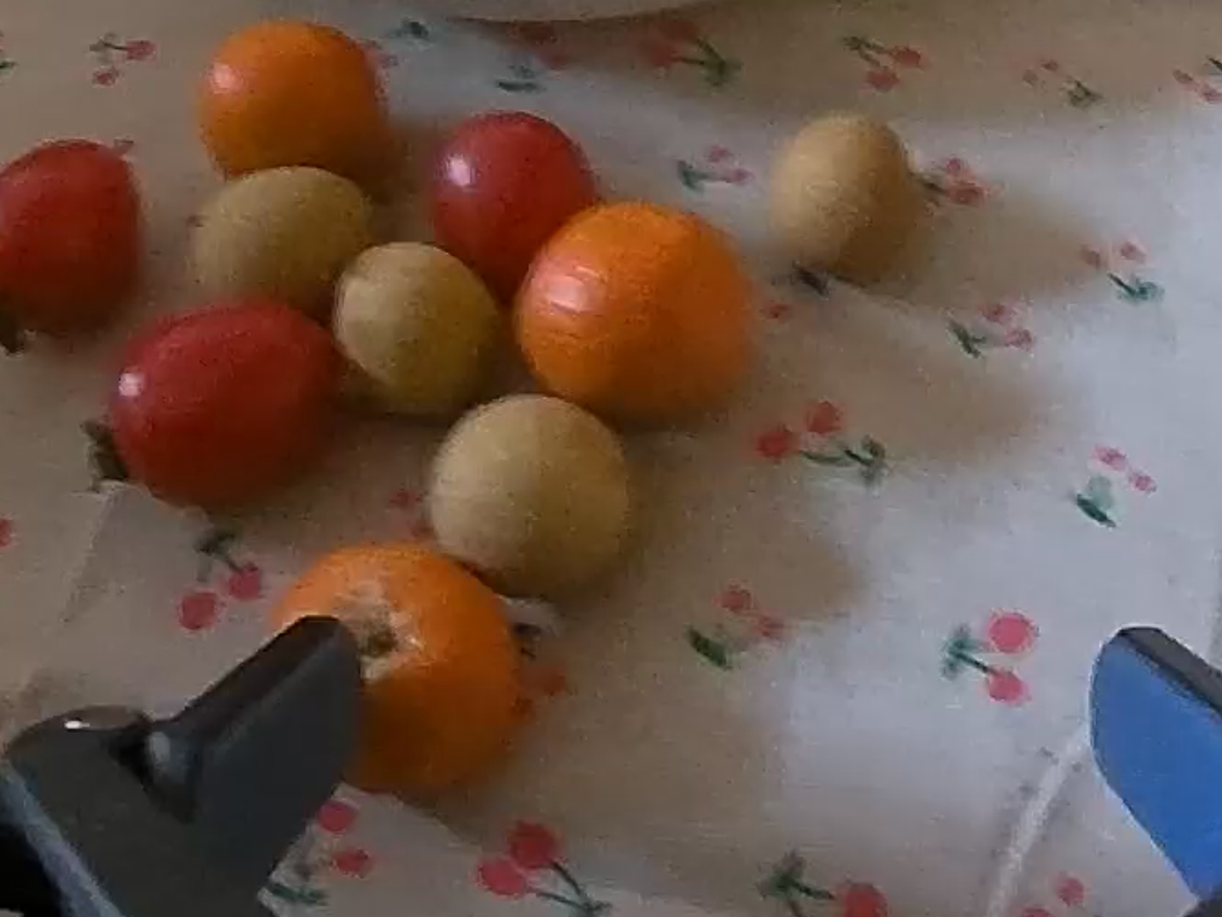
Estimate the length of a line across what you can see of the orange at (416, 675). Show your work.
Real span ≈ 3.4 cm
Edges: (354, 545), (466, 778)
Span in pixels = √((466 − 354)² + (778 − 545)²) = 259 px
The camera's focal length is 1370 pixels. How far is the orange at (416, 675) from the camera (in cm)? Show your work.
Distance from the camera = focal length × real span ÷ span in pixels = 1370 × 3.4 ÷ 259 = 18.0 cm
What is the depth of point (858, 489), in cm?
20.4
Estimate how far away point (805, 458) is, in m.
0.208
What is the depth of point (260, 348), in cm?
19.5
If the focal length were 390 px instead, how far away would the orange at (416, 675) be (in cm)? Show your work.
Distance from the camera = focal length × real span ÷ span in pixels = 390 × 3.4 ÷ 259 = 5.1 cm
